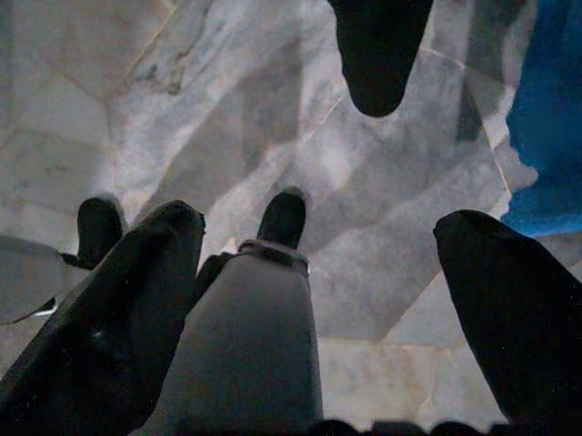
Can you tell how far point (61, 79) is from the camera? No need to be exact. Answer: around 24 in
If you stretched a string from point (18, 70) straight to point (82, 24), how long would it be? No need to be exact. Answer: around 5 in
For this image, is the camera closer to point (178, 193) or not, when compared with point (127, 241)? Answer: no
Can you tell how far point (18, 70) is from the camera? No need to be exact. Answer: around 24 in
